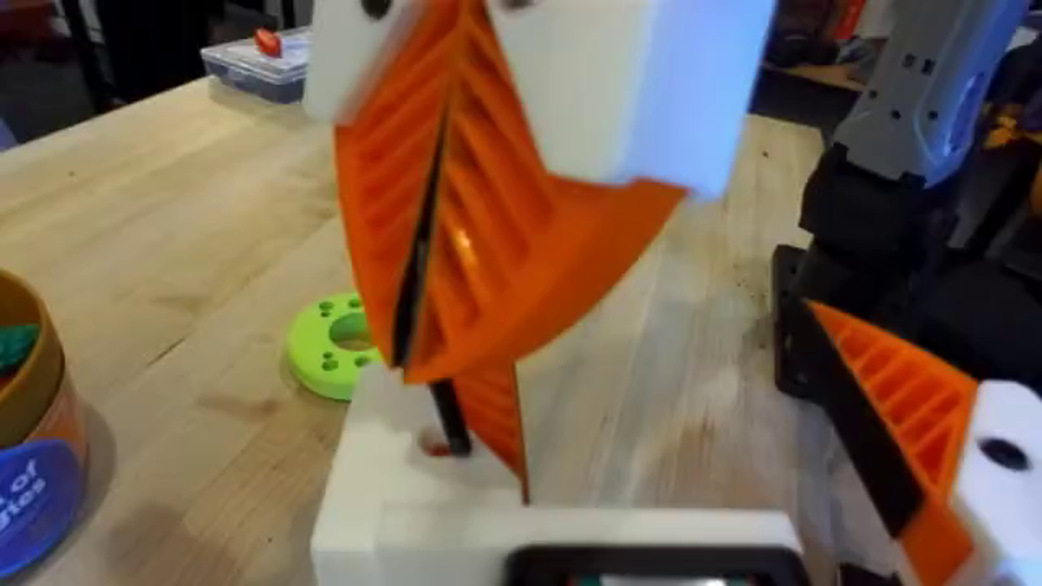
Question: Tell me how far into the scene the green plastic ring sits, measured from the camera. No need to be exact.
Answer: Close to 0.37 m.

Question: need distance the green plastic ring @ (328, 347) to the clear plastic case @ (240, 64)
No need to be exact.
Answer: It comes to 0.50 m.

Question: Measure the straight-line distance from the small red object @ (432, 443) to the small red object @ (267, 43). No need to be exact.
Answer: My estimate is 0.76 m.

